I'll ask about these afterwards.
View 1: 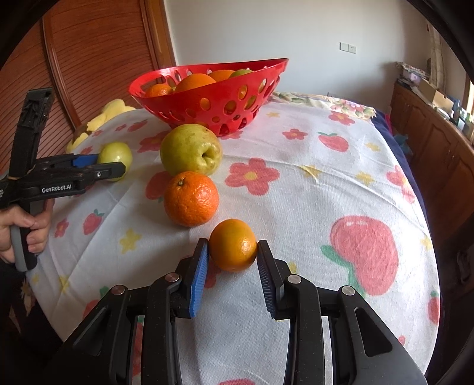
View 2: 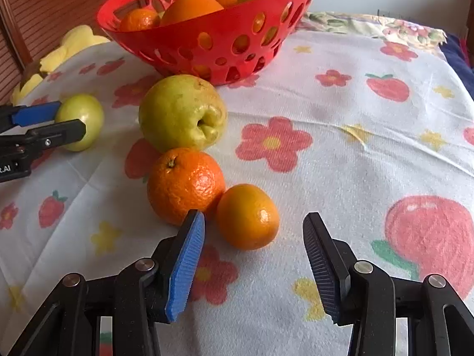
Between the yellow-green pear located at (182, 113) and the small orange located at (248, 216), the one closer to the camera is the small orange.
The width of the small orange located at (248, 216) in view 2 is 3.5 cm.
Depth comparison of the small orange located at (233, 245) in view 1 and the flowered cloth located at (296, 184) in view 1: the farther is the flowered cloth.
